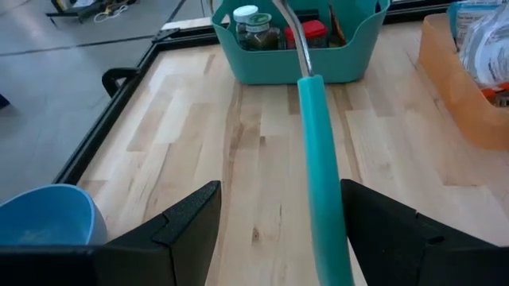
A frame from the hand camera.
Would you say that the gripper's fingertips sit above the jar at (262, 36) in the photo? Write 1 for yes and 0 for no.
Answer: 0
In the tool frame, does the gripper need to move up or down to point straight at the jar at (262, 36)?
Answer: up
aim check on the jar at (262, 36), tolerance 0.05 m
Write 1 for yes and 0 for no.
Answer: 0
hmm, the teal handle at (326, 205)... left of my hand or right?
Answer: right
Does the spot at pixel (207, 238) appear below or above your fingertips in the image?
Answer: below
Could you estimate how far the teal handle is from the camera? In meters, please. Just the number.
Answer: 0.085
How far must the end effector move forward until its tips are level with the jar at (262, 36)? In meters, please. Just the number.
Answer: 0.364
